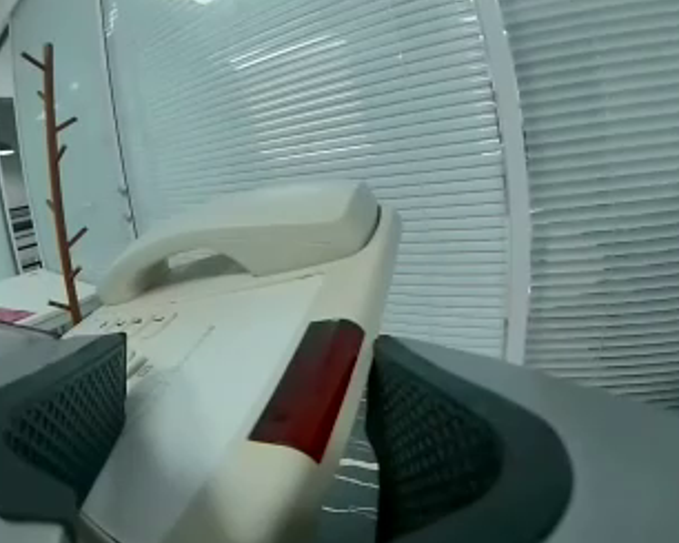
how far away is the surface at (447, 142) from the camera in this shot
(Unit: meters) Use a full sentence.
The estimated depth of the surface at (447, 142) from the camera is 0.621 meters.
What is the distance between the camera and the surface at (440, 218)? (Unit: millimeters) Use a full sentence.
The surface at (440, 218) has a depth from the camera of 681 millimeters.
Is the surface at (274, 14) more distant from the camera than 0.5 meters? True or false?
true
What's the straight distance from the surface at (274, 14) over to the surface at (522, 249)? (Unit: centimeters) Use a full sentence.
The straight-line distance between the surface at (274, 14) and the surface at (522, 249) is 72.2 centimeters.
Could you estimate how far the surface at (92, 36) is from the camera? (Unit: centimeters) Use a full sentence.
The z-distance from the camera to the surface at (92, 36) is 84.6 centimeters.
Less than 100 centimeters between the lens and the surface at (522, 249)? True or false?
true
